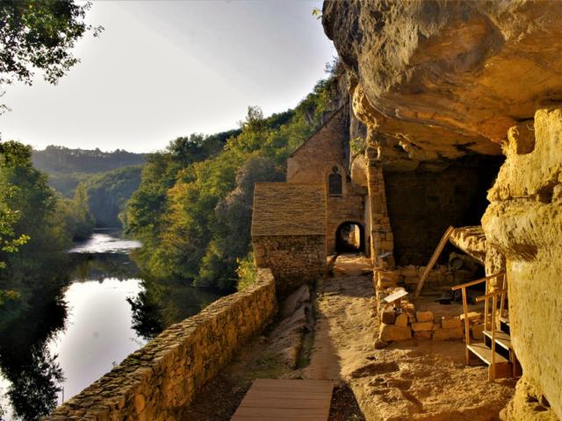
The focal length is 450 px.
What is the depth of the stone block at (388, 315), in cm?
779.7
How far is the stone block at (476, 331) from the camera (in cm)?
714.5
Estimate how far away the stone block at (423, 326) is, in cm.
753.9
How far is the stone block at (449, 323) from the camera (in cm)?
747.7
